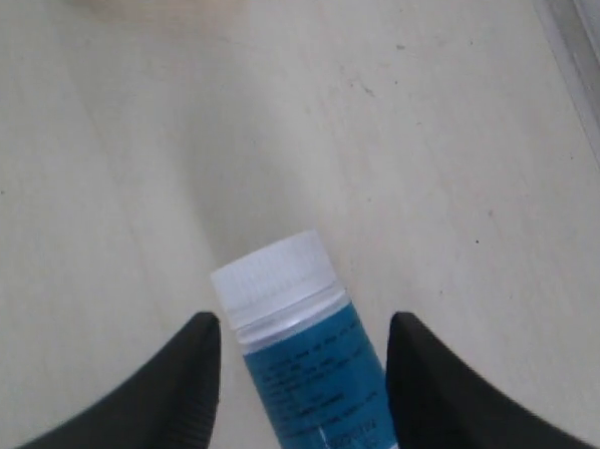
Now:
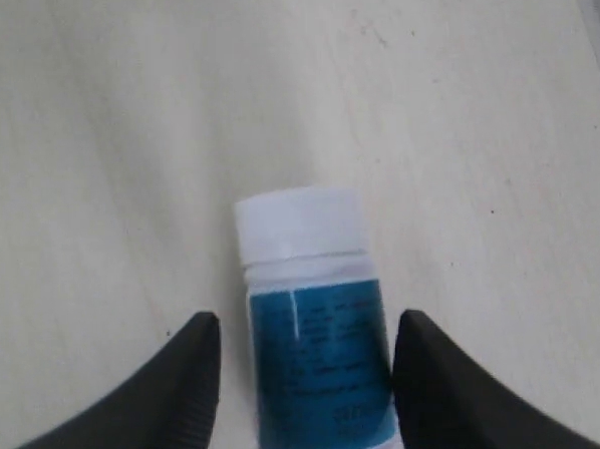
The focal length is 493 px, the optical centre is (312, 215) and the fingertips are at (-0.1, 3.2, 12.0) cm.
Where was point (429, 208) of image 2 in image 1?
[418, 241]
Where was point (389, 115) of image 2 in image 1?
[378, 158]
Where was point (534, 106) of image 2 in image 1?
[512, 142]
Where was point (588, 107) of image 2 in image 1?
[563, 140]
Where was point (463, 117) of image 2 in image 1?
[445, 155]
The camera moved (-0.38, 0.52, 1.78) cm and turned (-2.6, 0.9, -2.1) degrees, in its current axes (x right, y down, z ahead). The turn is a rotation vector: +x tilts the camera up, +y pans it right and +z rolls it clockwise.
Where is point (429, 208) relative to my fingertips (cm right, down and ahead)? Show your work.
Same point in image 1: (418, 241)
Lens distortion: small
Corrected for the turn = (418, 241) rotated by (2.6, -0.9, 2.1) degrees = (409, 222)
Parallax in x = 409 - 429 = -20 px
Pixels from centre = 409 - 312 = 97 px
Depth = (focal length * move right - pixels from centre * move ahead) / parallax = (493 * (-0.38) - 97 * 1.78) / (-20) = (-187.34 - 172.66) / (-20) = -360 / (-20) = 18.0 cm
Right of the camera = (x - centre x) * depth / focal length = (429 - 312) * 18.0 / 493 = 4.3 cm
Down from the camera = (y - centre y) * depth / focal length = (208 - 215) * 18.0 / 493 = -0.3 cm
From the fingertips = (right, down, depth) - fingertips = (4.3, -0.3, 18.0) - (-0.1, 3.2, 12.0) = (4.4, -3.5, 6.0) cm
If I closed now, would that point be between the fingertips? no
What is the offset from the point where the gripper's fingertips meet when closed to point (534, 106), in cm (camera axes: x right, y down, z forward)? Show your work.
Same point in image 1: (512, 142)
Lens distortion: small
Corrected for the turn = (512, 142) rotated by (2.6, -0.9, 2.1) degrees = (507, 127)
Parallax in x = 507 - 534 = -27 px
Pixels from centre = 507 - 312 = 195 px
Depth = (focal length * move right - pixels from centre * move ahead) / parallax = (493 * (-0.38) - 195 * 1.78) / (-27) = (-187.34 - 347.1) / (-27) = -534.44 / (-27) = 19.8 cm
Right of the camera = (x - centre x) * depth / focal length = (534 - 312) * 19.8 / 493 = 8.9 cm
Down from the camera = (y - centre y) * depth / focal length = (106 - 215) * 19.8 / 493 = -4.4 cm
From the fingertips = (right, down, depth) - fingertips = (8.9, -4.4, 19.8) - (-0.1, 3.2, 12.0) = (9.0, -7.6, 7.8) cm
If I closed now, would that point be between the fingertips? no
